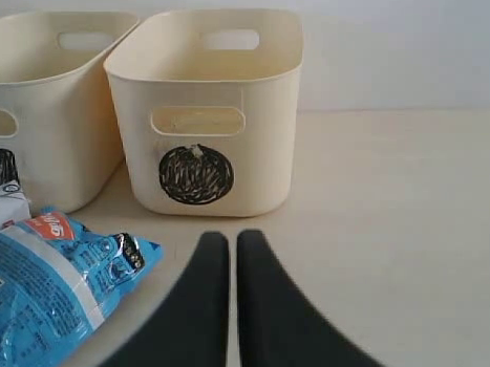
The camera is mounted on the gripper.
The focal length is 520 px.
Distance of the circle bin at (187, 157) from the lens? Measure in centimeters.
45.3
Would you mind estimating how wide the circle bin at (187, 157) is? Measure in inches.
6.1
